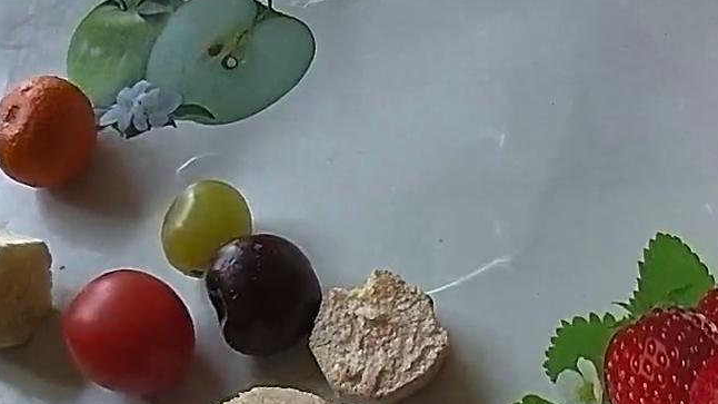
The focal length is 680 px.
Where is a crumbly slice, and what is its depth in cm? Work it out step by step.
Location: (378, 342)
Edges: (319, 367), (433, 310)
Apparent size = √((433 - 319)² + (367 - 310)²) = 127 px
Physical size ≈ 2.8 cm
Depth = focal length × physical size / apparent size = 680 × 2.8 / 127 = 15.0 cm
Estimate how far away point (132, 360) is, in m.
0.155
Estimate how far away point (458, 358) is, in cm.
15.3
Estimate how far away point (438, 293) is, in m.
0.163
